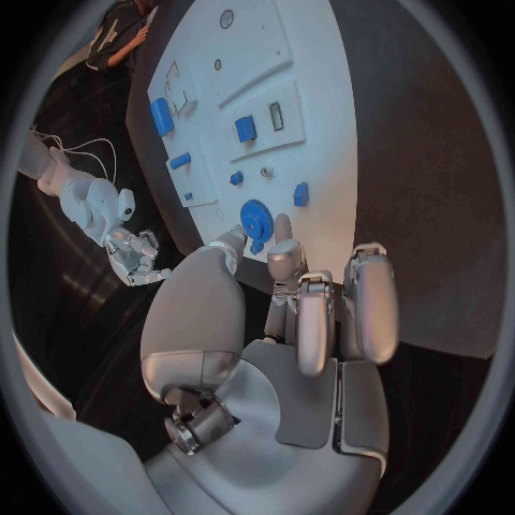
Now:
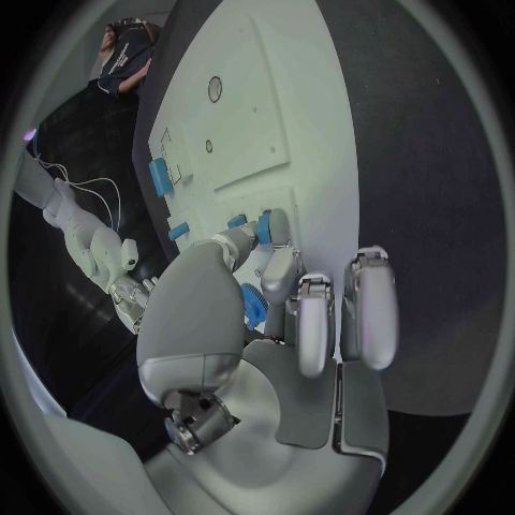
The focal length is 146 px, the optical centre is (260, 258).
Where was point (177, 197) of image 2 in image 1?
[178, 132]
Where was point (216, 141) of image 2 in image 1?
[225, 58]
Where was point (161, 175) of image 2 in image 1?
[162, 112]
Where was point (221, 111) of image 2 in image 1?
[232, 34]
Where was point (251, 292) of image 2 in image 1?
[258, 206]
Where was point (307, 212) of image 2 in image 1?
[310, 101]
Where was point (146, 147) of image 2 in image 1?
[145, 97]
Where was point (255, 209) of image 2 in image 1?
[262, 107]
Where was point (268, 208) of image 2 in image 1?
[275, 102]
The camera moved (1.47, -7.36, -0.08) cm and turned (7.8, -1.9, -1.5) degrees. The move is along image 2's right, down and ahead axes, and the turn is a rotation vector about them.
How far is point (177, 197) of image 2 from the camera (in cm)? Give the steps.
In image 1: (178, 132)
Lens distortion: too large to triangulate
Depth by eye: about 25.5 cm
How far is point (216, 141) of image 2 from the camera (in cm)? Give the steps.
In image 1: (225, 58)
Lens distortion: too large to triangulate
Depth by eye: about 13.2 cm
